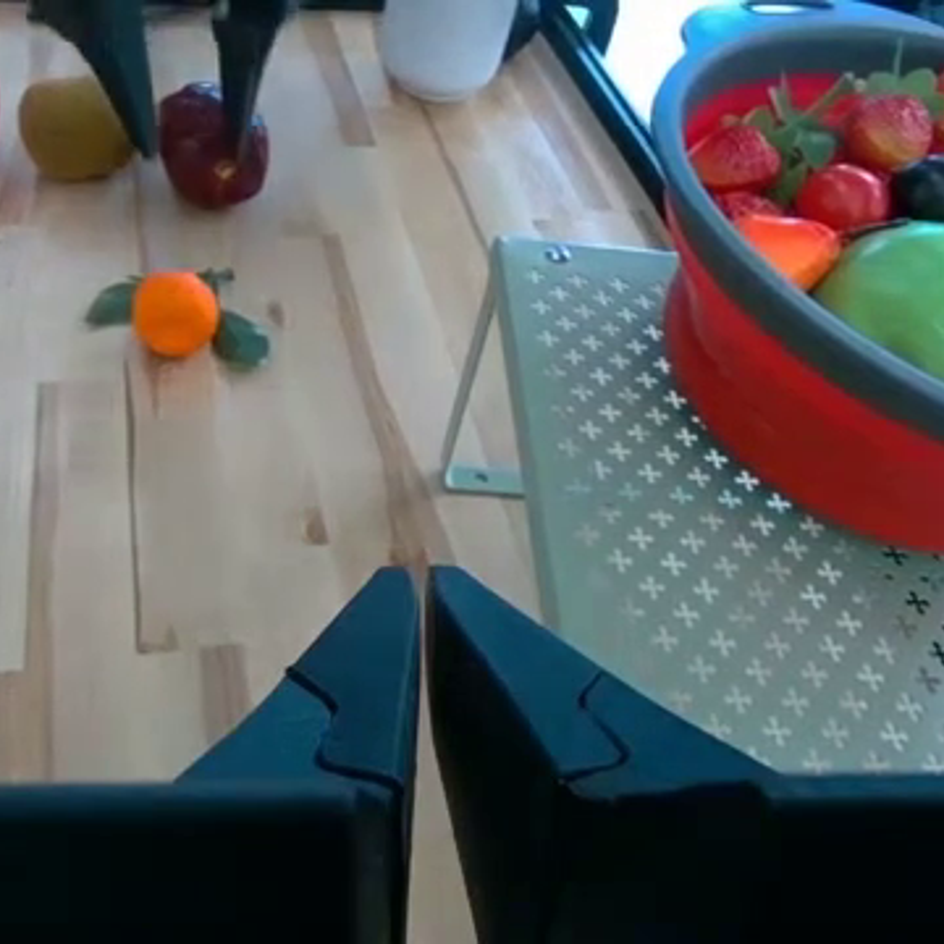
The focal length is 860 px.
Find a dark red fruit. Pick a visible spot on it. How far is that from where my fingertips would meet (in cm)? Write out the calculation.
Where the fingertips would meet: pixel (438, 614), depth ≈ 10.9 cm
Dark red fruit: pixel (843, 200), depth ≈ 24.1 cm
Ahead = object depth − fingertip depth = 24.1 − 10.9 = 13.2 cm
Right of the fingertips ≈ 12.8 cm
Down from the fingertips ≈ -9.5 cm
Straight-line distance = √(ahead² + right² + down²) = √(13.2² + 12.8² + (-9.5)²) = 20.7 cm
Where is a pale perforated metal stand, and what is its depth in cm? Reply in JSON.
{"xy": [853, 654], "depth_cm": 22.5}
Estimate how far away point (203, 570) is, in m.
0.373
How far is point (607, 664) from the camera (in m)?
0.217
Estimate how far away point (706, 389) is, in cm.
25.4
